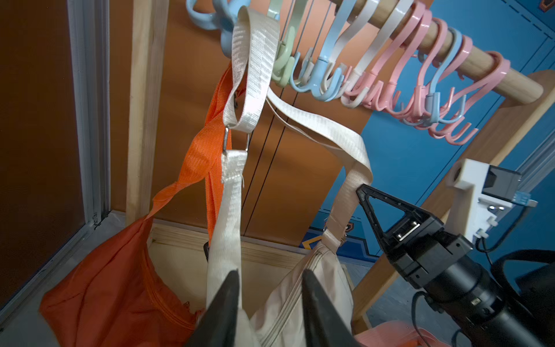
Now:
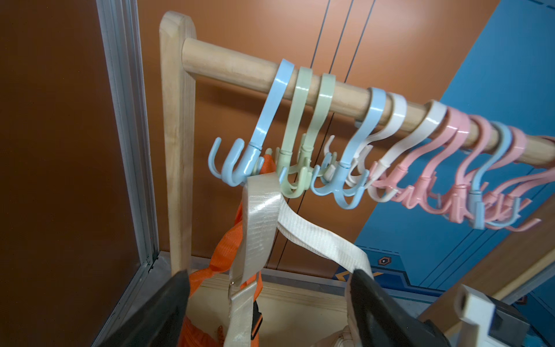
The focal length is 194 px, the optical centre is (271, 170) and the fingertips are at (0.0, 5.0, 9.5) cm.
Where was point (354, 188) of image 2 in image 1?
[329, 90]
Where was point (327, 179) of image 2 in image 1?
[305, 80]
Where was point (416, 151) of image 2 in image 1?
[385, 53]
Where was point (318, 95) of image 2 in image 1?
out of view
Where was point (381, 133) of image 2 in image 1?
[358, 18]
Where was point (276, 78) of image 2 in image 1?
out of view
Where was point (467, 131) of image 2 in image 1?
[428, 25]
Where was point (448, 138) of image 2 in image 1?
[412, 30]
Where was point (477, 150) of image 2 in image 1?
[435, 49]
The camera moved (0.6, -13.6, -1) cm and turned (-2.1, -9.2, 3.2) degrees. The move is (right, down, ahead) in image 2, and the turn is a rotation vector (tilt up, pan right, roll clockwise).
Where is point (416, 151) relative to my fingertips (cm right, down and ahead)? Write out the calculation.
Match in image 1: (385, 53)
Lens distortion: small
Corrected for the turn = (385, 53) rotated by (2.1, 9.2, -3.2) degrees = (427, 20)
Parallax in y = 20 - 151 = -131 px
Pixels from centre = 20 - 170 = -150 px
Depth = (focal length × move down - pixels from centre × move ahead) / parallax = (194 × (-13.6) - (-150) × (-1)) / (-131) = (-2638.4 - 150) / (-131) = -2788.4 / (-131) = 21.3 cm
Right of the camera = (x - centre x) × depth / focal length = (416 - 271) × 21.3 / 194 = 15.9 cm
Down from the camera = (y - centre y) × depth / focal length = (151 - 170) × 21.3 / 194 = -2.1 cm
Offset = (right, down, depth) - fingertips = (15.9, -2.1, 21.3) - (0.0, 5.0, 9.5) = (15.9, -7.1, 11.8) cm
Between the fingers? no
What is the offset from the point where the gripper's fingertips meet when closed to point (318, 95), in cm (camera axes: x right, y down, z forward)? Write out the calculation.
Match in image 1: out of view, so can't triangulate
Depth by eye ≈ 18.7 cm
Right of the camera ≈ 4.5 cm
Down from the camera ≈ -6.8 cm
Offset = (right, down, depth) - fingertips = (4.5, -6.8, 18.7) - (0.0, 5.0, 9.5) = (4.5, -11.8, 9.2) cm
Between the fingers? no
